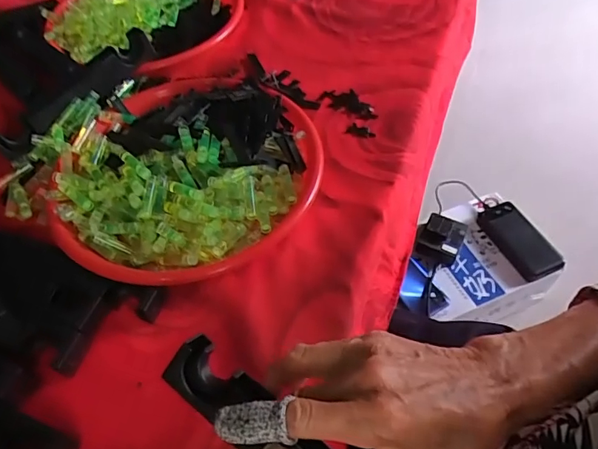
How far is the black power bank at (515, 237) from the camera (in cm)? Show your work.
Edge pixels: (487, 205), (548, 274)
Actual span ≈ 16.3 cm
Span in pixels = √((548 − 487)² + (274 − 205)²) = 92 px
Focal length ≈ 490 px
Depth = focal length × actual span / span in pixels = 490 × 16.3 / 92 = 86.8 cm
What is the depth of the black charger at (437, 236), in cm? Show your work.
Edge pixels: (451, 218), (434, 263)
Actual span ≈ 8.4 cm
Span in pixels = √((451 − 434)² + (263 − 218)²) = 48 px
Depth = focal length × actual span / span in pixels = 490 × 8.4 / 48 = 85.8 cm
